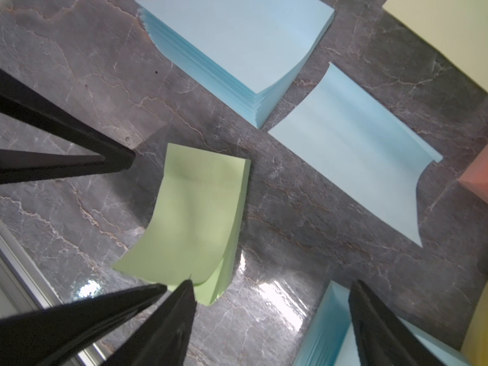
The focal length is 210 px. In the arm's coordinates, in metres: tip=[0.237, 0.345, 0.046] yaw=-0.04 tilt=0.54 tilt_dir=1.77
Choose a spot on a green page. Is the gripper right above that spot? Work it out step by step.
Green page: pixel (485, 28)
Spot straight below the gripper: (280, 262)
Offset right in the image ≈ 0.116 m
Offset up in the image ≈ 0.128 m
Image right, in the arm's axes = (cos(yaw), sin(yaw)) = (cos(-0.04), sin(-0.04)) = (0.999, -0.040)
Image up, in the arm's axes = (-sin(yaw), cos(yaw)) = (0.040, 0.999)
Move = offset right × image right + offset up × image up = 0.116 × (0.999, -0.040) + 0.128 × (0.040, 0.999) = (0.121, 0.123) m
New position = tip + move = (0.237, 0.345) + (0.121, 0.123) = (0.358, 0.468) m
Length of the move = √(0.121² + 0.123²) = 0.173 m
Lined up (within 0.02 m)? 0.173 ≥ 0.02, so no
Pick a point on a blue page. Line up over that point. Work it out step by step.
Blue page: pixel (341, 131)
Spot straight below the gripper: (280, 262)
Offset right in the image ≈ 0.037 m
Offset up in the image ≈ 0.076 m
Image right, in the arm's axes = (cos(yaw), sin(yaw)) = (cos(-0.04), sin(-0.04)) = (0.999, -0.040)
Image up, in the arm's axes = (-sin(yaw), cos(yaw)) = (0.040, 0.999)
Move = offset right × image right + offset up × image up = 0.037 × (0.999, -0.040) + 0.076 × (0.040, 0.999) = (0.040, 0.074) m
New position = tip + move = (0.237, 0.345) + (0.040, 0.074) = (0.277, 0.419) m
Length of the move = √(0.040² + 0.074²) = 0.084 m
Lined up before moving (within 0.02 m)? 0.084 ≥ 0.02, so no
